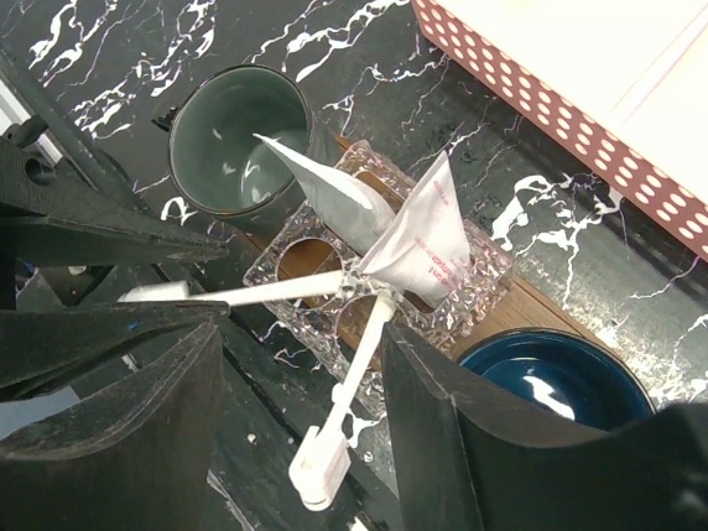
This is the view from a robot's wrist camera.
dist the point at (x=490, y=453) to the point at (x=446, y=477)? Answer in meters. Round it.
The distance is about 0.02m.
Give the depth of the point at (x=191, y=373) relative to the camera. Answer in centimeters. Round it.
Somewhere near 10cm.
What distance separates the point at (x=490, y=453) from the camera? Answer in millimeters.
The depth is 66mm.
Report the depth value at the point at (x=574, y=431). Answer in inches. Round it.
Somewhere near 3in.
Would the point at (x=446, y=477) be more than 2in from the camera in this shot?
Yes.
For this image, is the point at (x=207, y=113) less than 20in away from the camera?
Yes.
